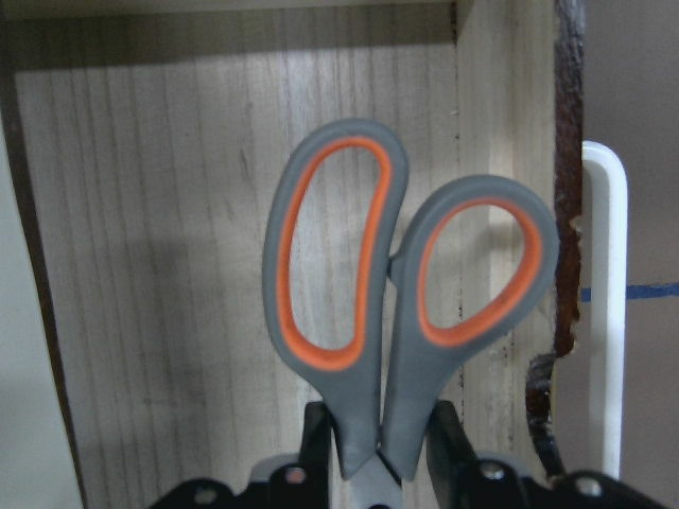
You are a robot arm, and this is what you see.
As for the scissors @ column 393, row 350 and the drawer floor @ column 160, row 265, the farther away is the drawer floor.
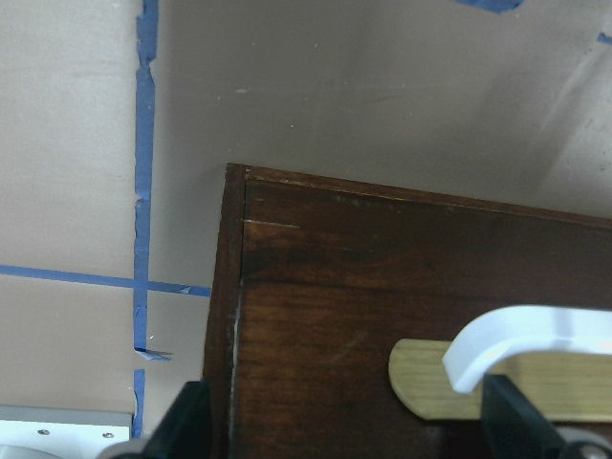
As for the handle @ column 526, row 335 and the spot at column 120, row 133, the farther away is the spot at column 120, row 133.
